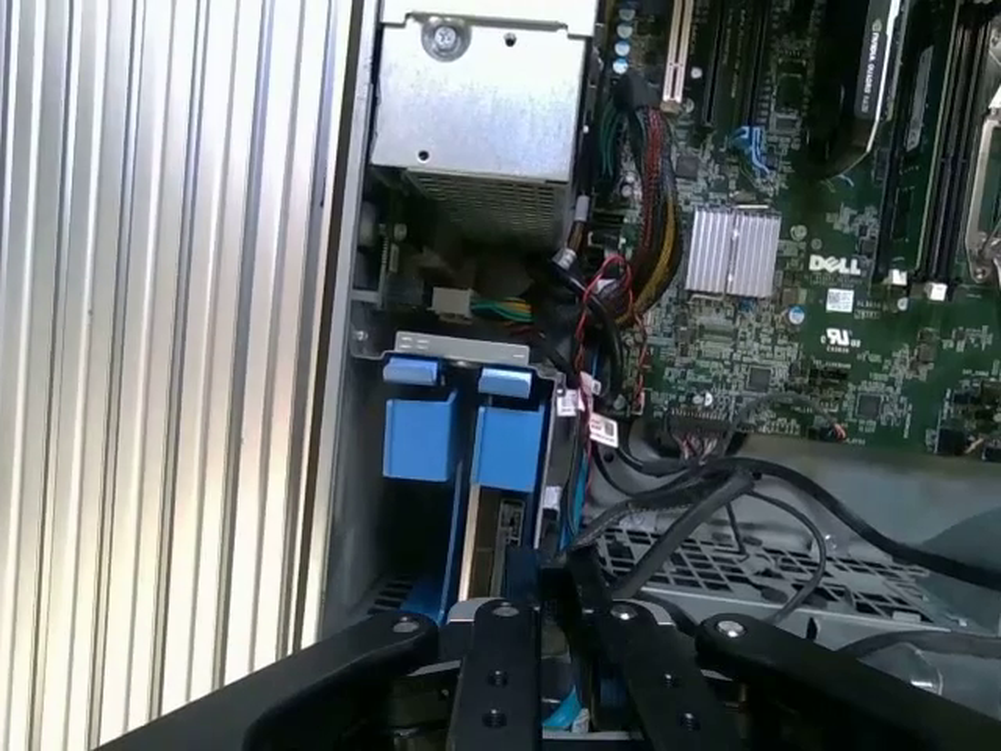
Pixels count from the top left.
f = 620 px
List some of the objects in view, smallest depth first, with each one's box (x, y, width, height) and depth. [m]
1. silver heat sink: [371, 0, 226, 246]; 0.188 m
2. black cable: [838, 631, 163, 29]; 0.213 m
3. black cable: [551, 263, 73, 138]; 0.257 m
4. multicolored wire bundle: [599, 95, 83, 230]; 0.265 m
5. black cable: [560, 421, 25, 119]; 0.265 m
6. multicolored wire bundle: [471, 297, 62, 27]; 0.271 m
7. silver heat sink: [685, 208, 97, 91]; 0.316 m
8. green motherboard: [597, 0, 404, 462]; 0.321 m
9. black cable: [715, 393, 126, 62]; 0.324 m
10. black cable: [616, 440, 82, 37]; 0.326 m
11. black cable: [569, 477, 154, 71]; 0.337 m

